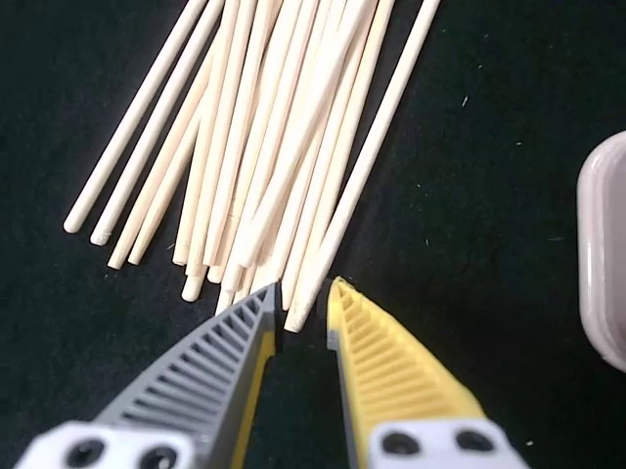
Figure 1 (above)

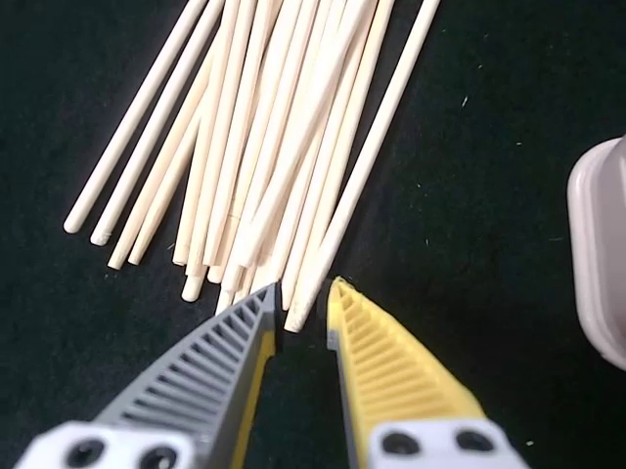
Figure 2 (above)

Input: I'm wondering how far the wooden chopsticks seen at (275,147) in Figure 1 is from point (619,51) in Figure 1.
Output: 11.8cm
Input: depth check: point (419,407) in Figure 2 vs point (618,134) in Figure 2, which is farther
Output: That would be point (618,134) in Figure 2.
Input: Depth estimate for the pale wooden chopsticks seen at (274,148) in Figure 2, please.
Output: The camera is 15.5cm from the pale wooden chopsticks seen at (274,148) in Figure 2.
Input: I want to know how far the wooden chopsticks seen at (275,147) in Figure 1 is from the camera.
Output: Depth: 15.5cm.
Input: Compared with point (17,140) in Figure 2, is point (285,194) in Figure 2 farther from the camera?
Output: no
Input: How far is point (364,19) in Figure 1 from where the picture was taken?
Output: Depth: 15.9cm.
